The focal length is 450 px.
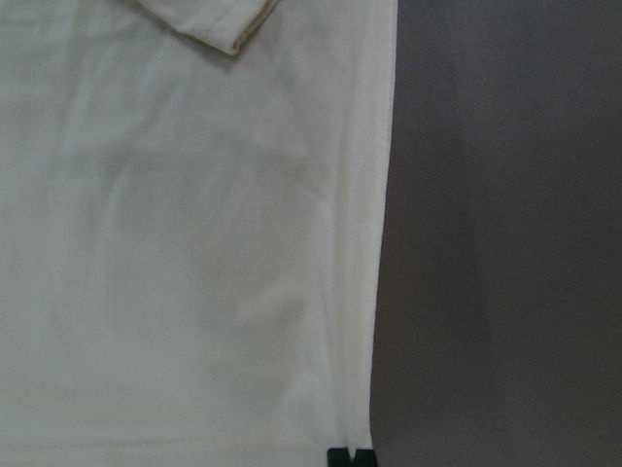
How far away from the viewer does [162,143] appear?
200 millimetres

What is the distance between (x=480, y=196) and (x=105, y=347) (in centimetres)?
17.9

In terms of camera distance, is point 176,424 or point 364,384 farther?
point 176,424

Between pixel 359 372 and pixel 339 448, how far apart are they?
29 millimetres

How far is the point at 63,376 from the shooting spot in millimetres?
201

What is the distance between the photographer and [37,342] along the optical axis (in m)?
0.202

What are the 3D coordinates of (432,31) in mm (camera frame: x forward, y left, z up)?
(194, -52, 87)

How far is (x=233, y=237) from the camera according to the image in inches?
7.81

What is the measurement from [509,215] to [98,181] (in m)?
0.182

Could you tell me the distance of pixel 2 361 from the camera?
0.203 meters

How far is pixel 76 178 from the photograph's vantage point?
0.666 feet

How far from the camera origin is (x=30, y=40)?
0.666ft

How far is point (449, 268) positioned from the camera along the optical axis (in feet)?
0.641

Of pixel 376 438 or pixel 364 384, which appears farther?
pixel 376 438

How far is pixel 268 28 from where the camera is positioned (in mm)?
196

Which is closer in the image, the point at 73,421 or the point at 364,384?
the point at 364,384

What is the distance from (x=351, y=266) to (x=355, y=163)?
4.3 centimetres

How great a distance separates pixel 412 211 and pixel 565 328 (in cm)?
8.2

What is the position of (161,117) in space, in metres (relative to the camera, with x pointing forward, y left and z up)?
(0.200, 0.067, 0.051)

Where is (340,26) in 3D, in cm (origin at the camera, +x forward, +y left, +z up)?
(19.4, -1.2, 8.9)

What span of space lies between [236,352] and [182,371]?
0.026 metres
